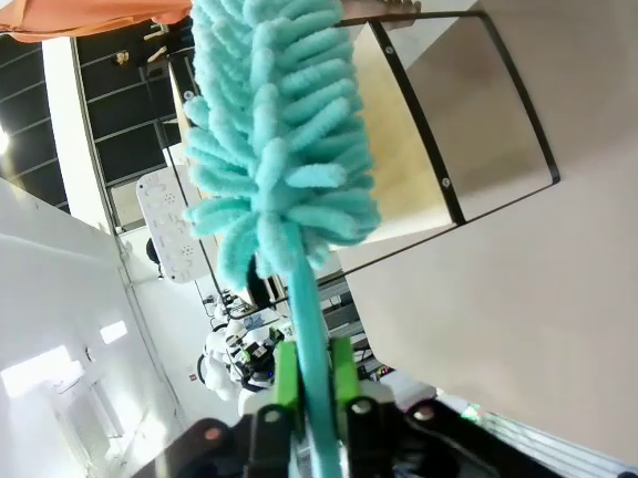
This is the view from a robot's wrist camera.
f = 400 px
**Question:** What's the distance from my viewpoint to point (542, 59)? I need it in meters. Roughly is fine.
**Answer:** 0.36 m

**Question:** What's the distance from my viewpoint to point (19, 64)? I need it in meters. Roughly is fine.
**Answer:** 3.89 m

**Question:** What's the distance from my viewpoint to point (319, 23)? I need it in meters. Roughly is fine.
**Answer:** 0.13 m

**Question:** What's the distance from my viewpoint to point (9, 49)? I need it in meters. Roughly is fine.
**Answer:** 3.79 m

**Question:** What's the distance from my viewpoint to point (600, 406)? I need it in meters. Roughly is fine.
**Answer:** 0.40 m

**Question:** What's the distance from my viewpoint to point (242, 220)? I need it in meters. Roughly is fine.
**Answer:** 0.13 m

